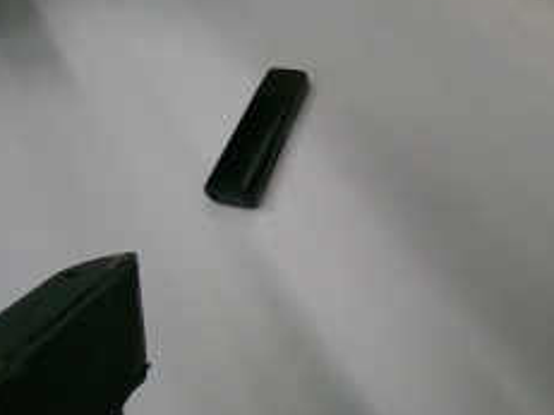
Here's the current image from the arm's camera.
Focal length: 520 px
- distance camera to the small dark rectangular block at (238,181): 17.0 cm
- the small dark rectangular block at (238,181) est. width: 1.8 cm
